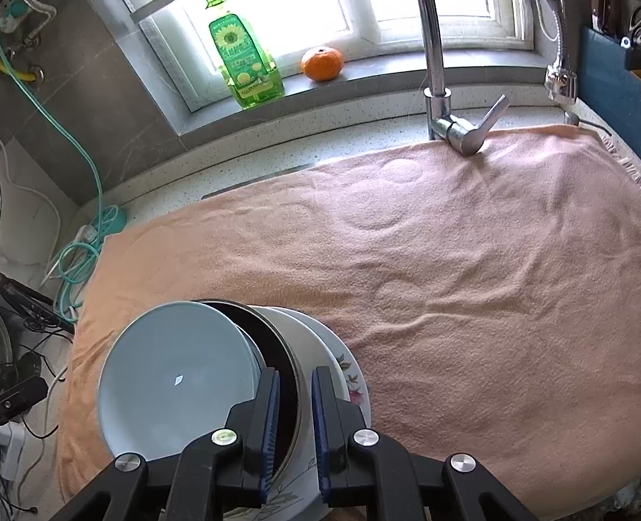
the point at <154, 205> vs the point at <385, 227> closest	the point at <385, 227>
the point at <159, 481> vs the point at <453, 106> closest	the point at <159, 481>
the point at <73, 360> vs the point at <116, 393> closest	the point at <116, 393>
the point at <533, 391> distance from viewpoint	19.8 centimetres
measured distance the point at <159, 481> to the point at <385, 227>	31.1 centimetres
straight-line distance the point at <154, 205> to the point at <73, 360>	35.0 centimetres
